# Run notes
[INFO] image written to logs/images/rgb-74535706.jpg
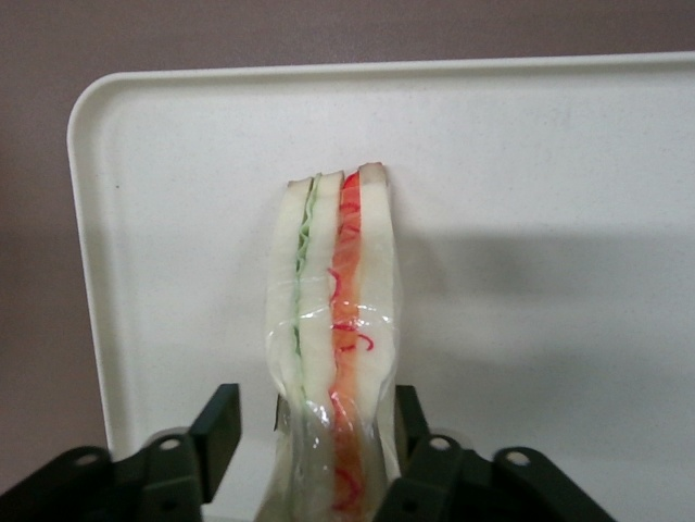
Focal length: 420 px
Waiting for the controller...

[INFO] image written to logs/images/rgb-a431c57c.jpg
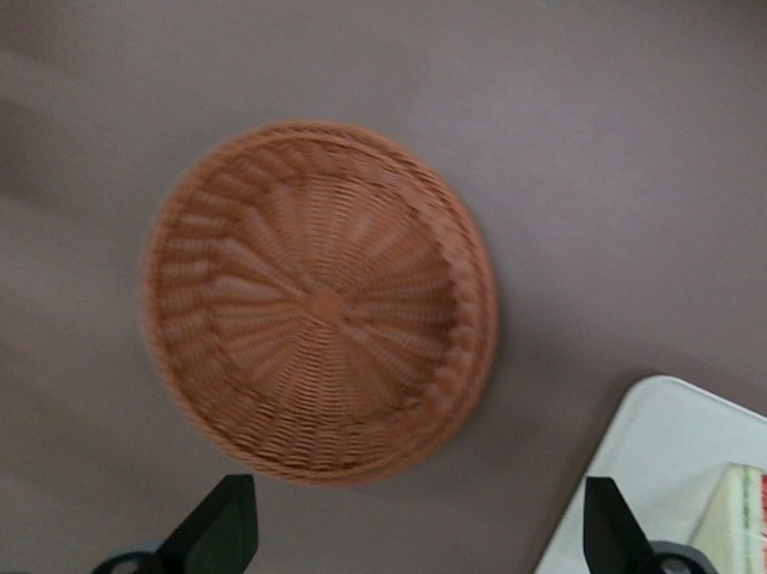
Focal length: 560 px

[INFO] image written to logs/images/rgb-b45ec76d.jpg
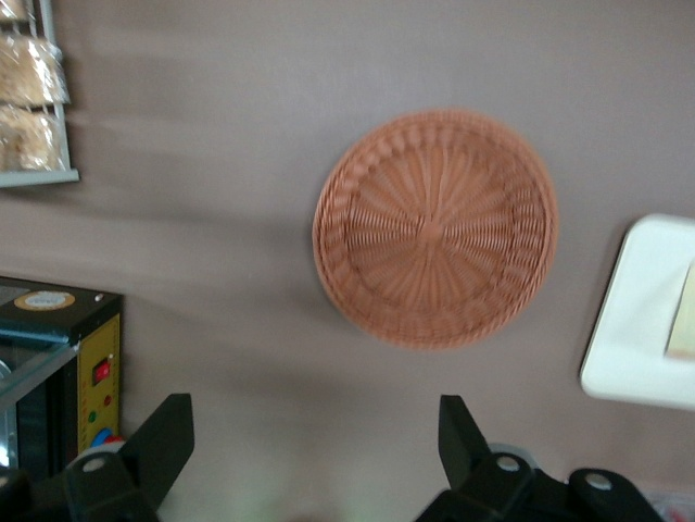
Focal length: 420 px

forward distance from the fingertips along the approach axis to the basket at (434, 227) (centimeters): 39.7
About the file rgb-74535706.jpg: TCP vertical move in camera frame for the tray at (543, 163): up
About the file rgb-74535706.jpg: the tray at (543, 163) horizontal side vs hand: right
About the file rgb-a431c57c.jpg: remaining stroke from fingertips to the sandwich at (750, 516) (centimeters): 26.9
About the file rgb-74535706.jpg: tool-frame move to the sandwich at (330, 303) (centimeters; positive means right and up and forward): [+0.5, +4.3, -1.4]
